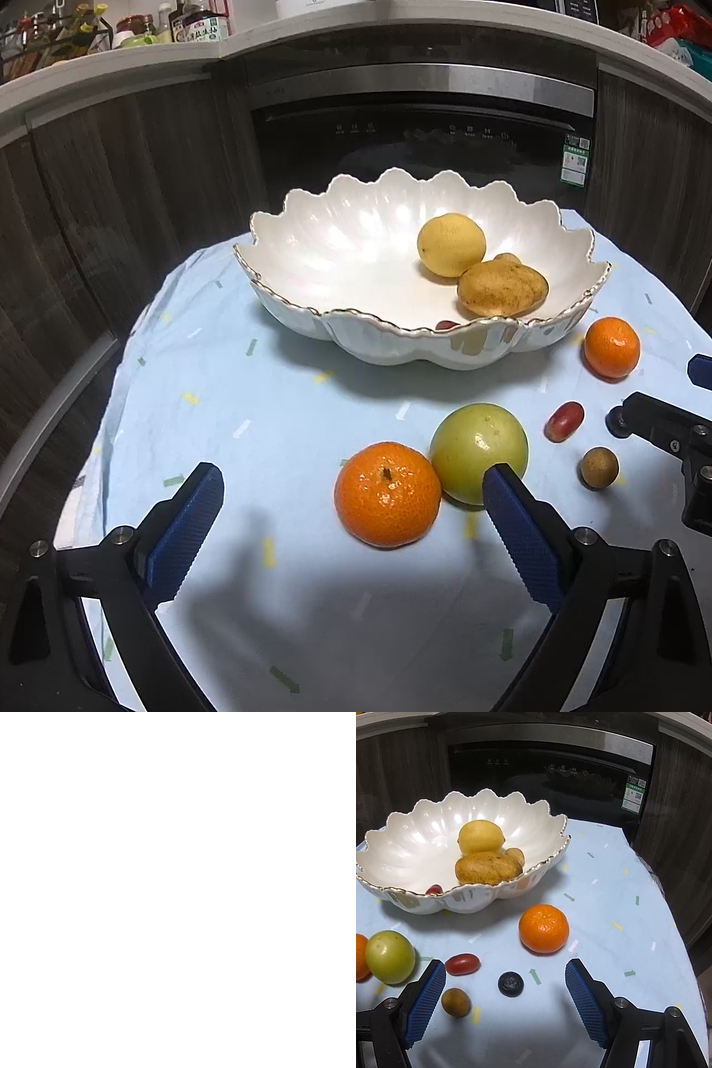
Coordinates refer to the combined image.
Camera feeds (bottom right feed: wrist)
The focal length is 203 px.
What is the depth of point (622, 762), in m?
0.290
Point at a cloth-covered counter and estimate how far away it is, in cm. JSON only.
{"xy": [600, 885], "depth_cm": 24.3}
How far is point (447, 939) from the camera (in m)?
0.194
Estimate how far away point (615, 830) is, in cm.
33.6
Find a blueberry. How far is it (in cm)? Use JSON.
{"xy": [510, 983], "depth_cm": 15.2}
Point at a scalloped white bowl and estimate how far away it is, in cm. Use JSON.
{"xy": [396, 852], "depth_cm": 27.3}
